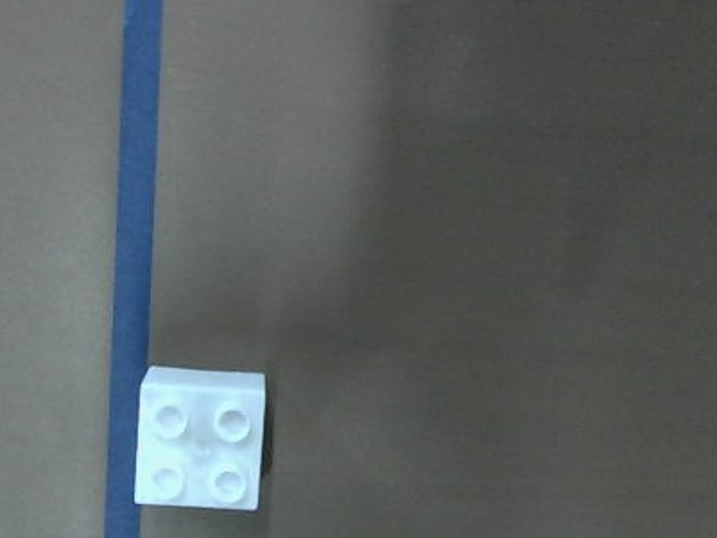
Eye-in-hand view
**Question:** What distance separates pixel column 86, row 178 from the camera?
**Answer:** Around 8.5 in.

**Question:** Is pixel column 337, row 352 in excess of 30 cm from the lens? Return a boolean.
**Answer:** false

